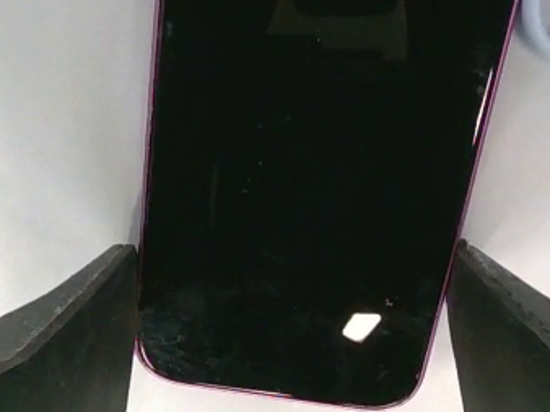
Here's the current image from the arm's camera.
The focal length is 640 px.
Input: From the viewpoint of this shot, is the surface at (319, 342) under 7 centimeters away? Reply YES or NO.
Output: NO
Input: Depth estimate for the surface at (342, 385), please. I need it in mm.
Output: 152 millimeters
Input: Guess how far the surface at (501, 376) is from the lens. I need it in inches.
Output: 4.2 inches
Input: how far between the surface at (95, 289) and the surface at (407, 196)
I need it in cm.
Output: 6.6 centimeters
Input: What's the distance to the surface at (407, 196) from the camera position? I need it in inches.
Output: 5.3 inches
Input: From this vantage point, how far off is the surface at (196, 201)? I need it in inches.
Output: 5.5 inches
